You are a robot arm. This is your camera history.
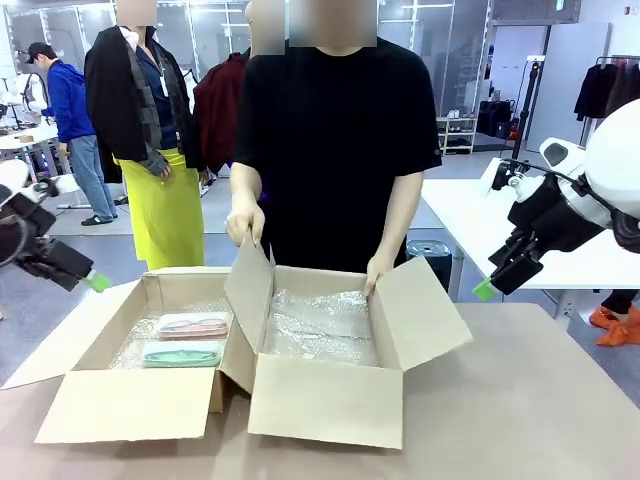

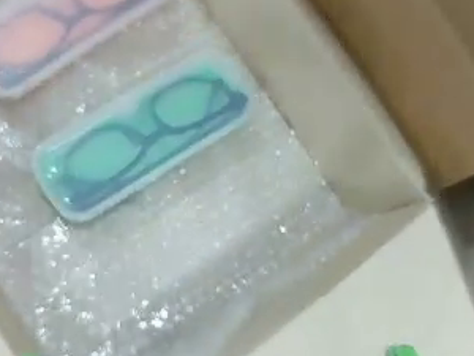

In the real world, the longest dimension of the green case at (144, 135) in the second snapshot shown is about 0.159 meters.
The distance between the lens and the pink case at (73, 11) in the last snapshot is 0.414 meters.
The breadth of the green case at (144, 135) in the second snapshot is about 0.064 meters.
